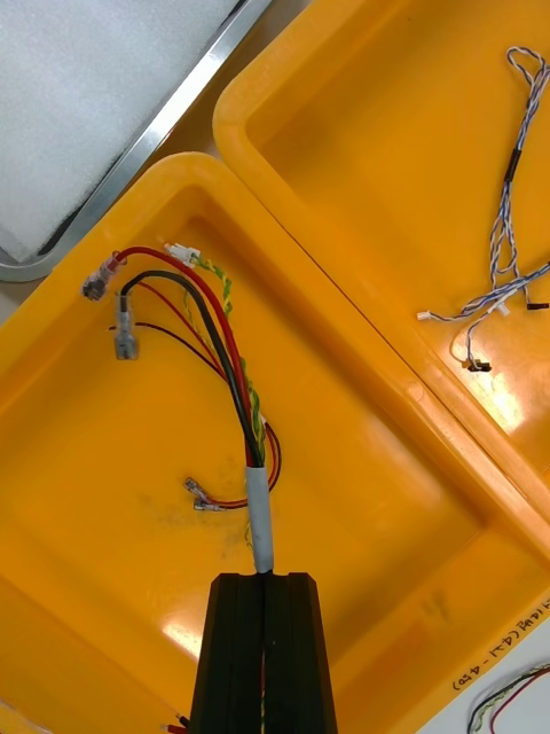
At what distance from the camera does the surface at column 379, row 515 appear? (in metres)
approx. 0.323 m
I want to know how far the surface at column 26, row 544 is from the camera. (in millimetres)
approx. 299 mm
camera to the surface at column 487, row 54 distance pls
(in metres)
approx. 0.274 m
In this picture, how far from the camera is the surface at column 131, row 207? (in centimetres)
approx. 20.9 cm
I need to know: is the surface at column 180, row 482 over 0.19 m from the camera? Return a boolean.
true
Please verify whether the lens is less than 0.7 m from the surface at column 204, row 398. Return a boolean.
true
